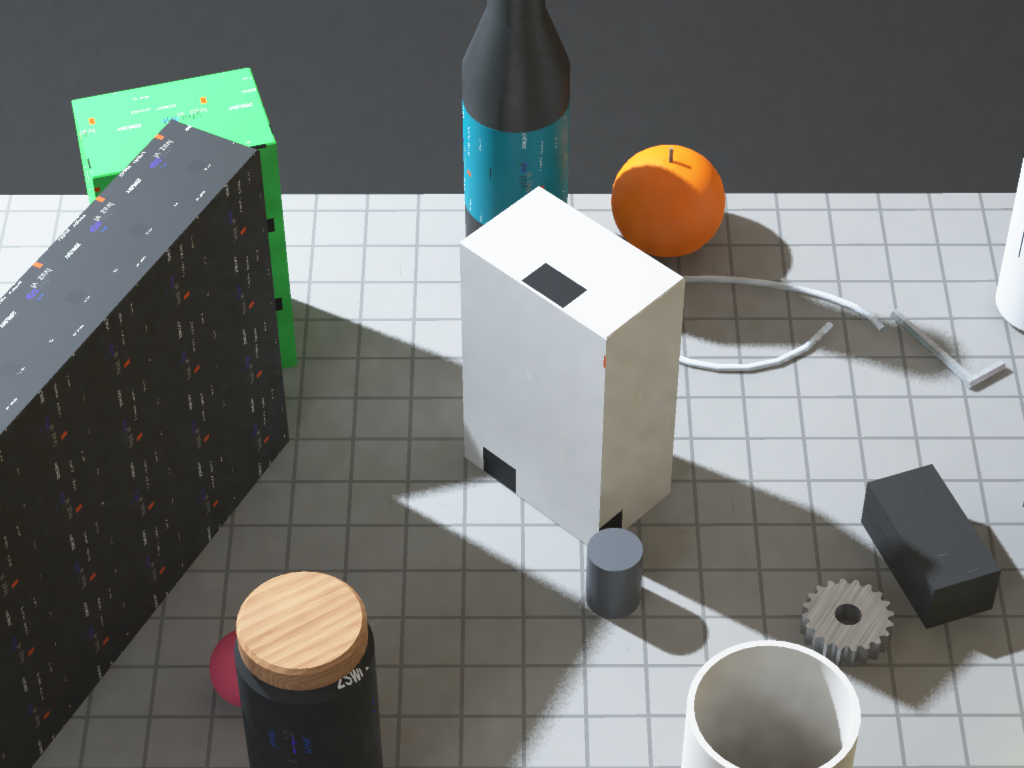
Give me the range from the camera to the hex key seen at (944, 356). In feet, please. Reply in plain English. Around 4.5 feet.
Distance of the hex key seen at (944, 356) relative to the box seen at (569, 364)? In feet, please. Reply in plain English. Somewhere around 0.9 feet.
Estimate the true distance between the surface at (971, 195) and the surface at (651, 455). In feet, please. Reply in plain English. Around 1.1 feet, point to point.
Is the surface at (731, 33) at less than 5 feet from the camera? nope
distance from camera to the cylinder seen at (614, 573)? In feet, please. Reply in plain English. Around 4.0 feet.
Quick sanity check: the box seen at (569, 364) more than 2 feet out from the camera? yep
For the surface at (84, 351) and the surface at (651, 455), which is farther from the camera? Reply in plain English. It would be the surface at (651, 455).
Find the depth of the surface at (167, 424). In feet, please. Reply in plain English. 3.9 feet from the camera.
